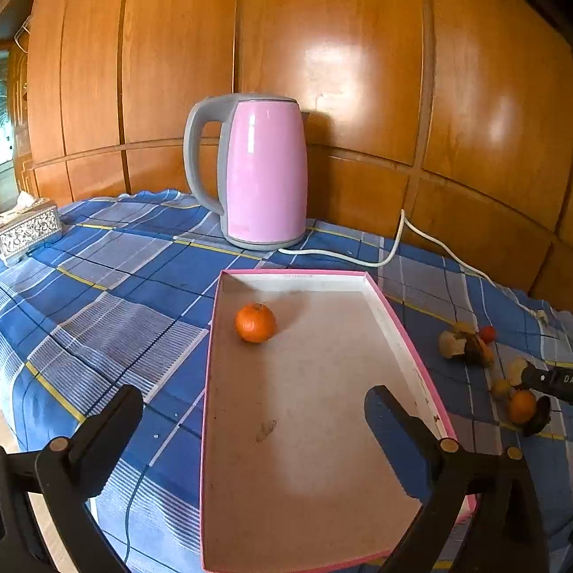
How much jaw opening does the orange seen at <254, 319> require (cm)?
3.8 centimeters.

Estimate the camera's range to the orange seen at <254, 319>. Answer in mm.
249 millimeters.

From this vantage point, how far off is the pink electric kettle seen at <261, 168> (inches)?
13.7 inches.

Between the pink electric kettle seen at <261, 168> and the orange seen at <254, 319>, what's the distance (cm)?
22.9 centimeters.

